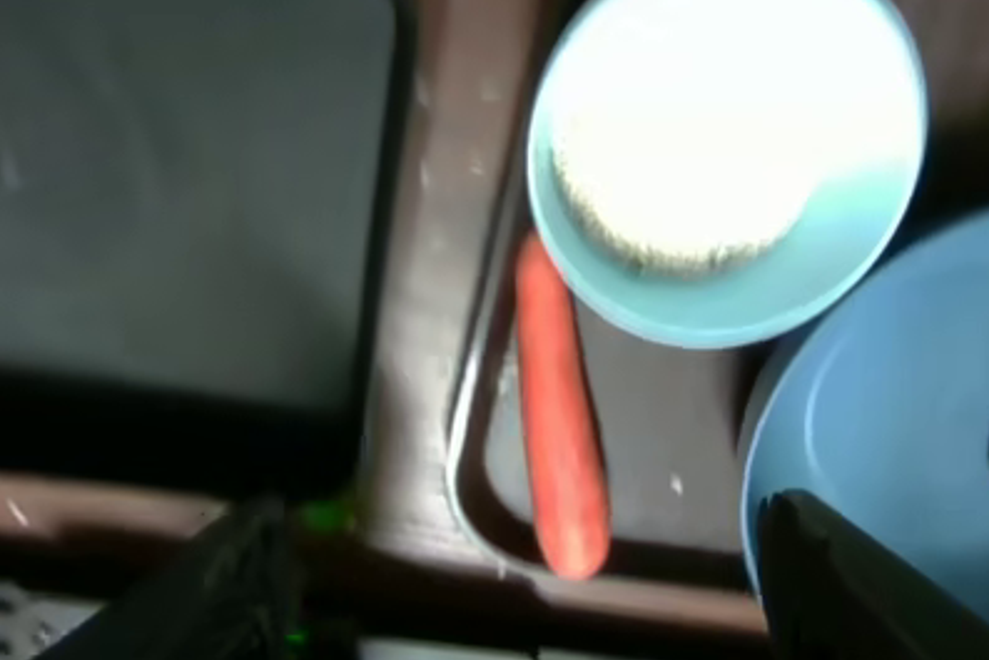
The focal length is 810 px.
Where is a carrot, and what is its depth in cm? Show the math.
Pixel: (564, 409)
Edge pixels: (521, 409), (588, 401)
Size in the image = √((588 − 521)² + (409 − 401)²) = 67 px
True size ≈ 2.5 cm
Distance = focal length × true size ÷ size in the image = 810 × 2.5 ÷ 67 = 30.2 cm
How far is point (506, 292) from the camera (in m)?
0.298
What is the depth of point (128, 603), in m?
0.065
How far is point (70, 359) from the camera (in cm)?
29.3
